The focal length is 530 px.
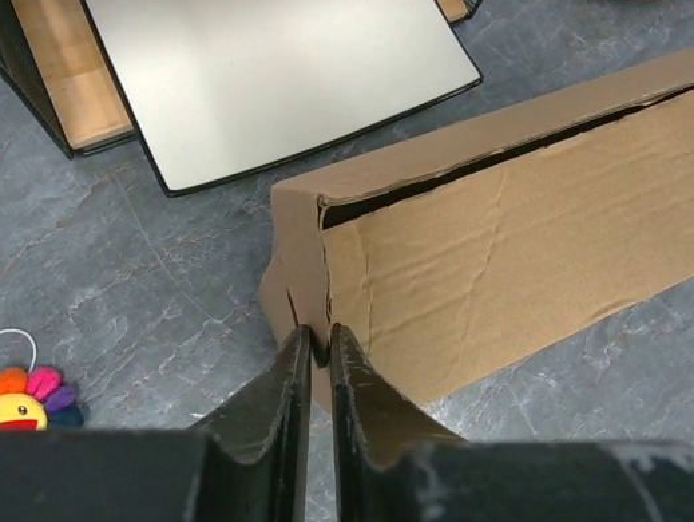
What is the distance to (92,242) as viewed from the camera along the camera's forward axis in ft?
1.039

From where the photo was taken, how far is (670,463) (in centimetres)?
3.4

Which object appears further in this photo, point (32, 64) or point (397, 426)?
point (32, 64)

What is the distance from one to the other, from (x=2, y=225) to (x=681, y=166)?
347 mm

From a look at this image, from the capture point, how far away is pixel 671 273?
0.581 ft

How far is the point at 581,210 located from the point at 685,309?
0.897 ft

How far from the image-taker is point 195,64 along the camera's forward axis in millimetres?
320

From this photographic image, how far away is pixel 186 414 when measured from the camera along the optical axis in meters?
0.309

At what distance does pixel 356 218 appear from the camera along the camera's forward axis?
15.9 centimetres

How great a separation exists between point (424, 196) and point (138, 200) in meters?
0.226

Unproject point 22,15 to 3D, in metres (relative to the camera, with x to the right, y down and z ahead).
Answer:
(-0.203, -0.153, 0.320)

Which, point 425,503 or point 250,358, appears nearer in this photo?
point 425,503

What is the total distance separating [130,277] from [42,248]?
5.6cm

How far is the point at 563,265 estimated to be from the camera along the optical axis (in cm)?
17.1

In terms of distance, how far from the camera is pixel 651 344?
0.374 meters

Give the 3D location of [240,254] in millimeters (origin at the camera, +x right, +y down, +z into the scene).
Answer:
(-68, -4, 332)

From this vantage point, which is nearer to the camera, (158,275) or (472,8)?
(158,275)

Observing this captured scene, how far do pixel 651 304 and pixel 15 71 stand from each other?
0.418 meters

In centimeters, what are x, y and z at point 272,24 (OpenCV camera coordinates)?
(-4.8, -15.2, 33.8)

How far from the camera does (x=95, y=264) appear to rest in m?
0.315

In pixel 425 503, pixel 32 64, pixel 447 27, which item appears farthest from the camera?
pixel 447 27

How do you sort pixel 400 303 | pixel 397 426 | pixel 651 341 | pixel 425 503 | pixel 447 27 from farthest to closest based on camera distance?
pixel 651 341
pixel 447 27
pixel 400 303
pixel 397 426
pixel 425 503

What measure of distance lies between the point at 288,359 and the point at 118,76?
0.262 m
